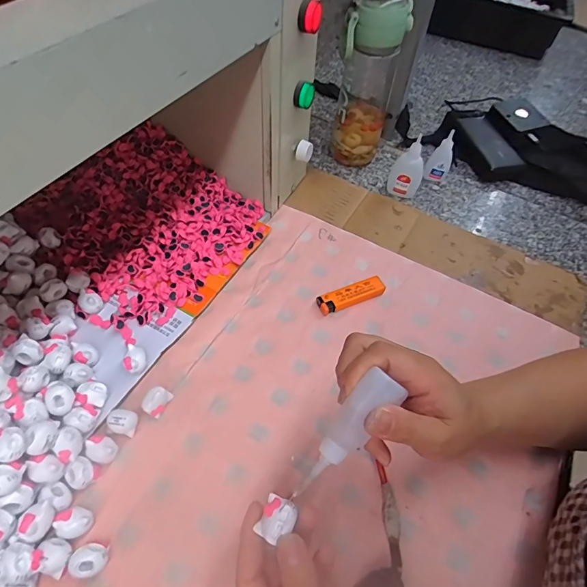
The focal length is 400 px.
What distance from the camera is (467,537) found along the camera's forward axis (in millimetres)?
325

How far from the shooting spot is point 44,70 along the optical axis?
7.74 inches

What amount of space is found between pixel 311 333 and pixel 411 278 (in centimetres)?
14.6

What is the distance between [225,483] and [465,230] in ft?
1.425

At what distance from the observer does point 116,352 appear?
1.285ft

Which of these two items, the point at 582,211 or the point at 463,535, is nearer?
the point at 463,535

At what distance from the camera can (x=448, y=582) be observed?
303mm

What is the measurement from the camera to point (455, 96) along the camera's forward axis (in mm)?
763

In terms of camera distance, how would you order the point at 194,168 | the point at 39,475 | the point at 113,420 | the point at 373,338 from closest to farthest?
1. the point at 373,338
2. the point at 39,475
3. the point at 113,420
4. the point at 194,168

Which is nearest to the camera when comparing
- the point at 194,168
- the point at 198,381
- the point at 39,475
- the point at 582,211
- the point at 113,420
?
the point at 39,475

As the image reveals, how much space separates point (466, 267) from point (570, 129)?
42.0 cm

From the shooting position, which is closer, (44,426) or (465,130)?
(44,426)

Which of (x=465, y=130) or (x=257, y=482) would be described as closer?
(x=257, y=482)

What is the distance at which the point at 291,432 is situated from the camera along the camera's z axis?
0.360 m

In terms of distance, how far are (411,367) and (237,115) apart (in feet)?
1.063

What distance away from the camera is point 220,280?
0.449m

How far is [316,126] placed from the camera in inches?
26.95

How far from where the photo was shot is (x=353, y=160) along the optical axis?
60.6 cm

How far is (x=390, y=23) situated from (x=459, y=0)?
1.615 feet

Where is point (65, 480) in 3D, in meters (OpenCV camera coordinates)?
(-0.182, 0.150, 0.320)

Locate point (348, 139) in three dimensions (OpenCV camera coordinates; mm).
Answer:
(81, -228, 592)

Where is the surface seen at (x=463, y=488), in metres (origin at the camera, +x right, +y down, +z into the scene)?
(0.148, 0.170, 0.349)

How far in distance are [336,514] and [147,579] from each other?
15.0cm
